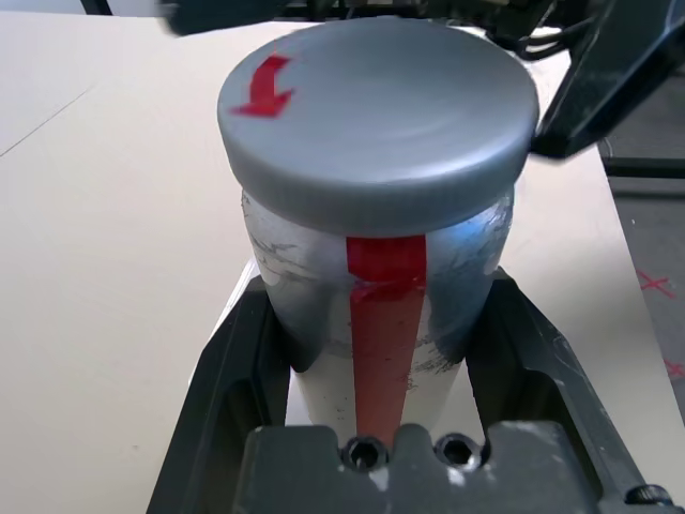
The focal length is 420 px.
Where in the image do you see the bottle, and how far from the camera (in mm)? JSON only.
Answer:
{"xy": [376, 289], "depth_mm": 79}

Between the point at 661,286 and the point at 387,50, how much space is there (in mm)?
1337

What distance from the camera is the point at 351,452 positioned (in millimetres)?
67

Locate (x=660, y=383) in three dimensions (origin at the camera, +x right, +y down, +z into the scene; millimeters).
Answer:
(180, 71, 238)

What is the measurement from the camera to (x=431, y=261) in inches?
2.97

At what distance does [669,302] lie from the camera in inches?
42.71

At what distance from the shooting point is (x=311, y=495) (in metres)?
0.061

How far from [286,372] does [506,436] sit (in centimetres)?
6.4

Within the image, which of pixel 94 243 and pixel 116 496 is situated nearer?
pixel 116 496

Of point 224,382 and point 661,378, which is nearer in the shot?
point 224,382

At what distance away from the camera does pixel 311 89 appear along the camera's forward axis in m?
0.078

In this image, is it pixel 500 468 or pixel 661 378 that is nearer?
pixel 500 468

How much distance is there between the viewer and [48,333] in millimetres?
276

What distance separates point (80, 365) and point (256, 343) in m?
0.222

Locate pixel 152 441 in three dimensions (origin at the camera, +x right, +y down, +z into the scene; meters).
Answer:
(-0.104, 0.099, 0.228)

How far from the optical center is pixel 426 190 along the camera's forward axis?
6.3 centimetres

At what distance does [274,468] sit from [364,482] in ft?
0.047

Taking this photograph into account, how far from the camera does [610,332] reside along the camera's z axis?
265 mm
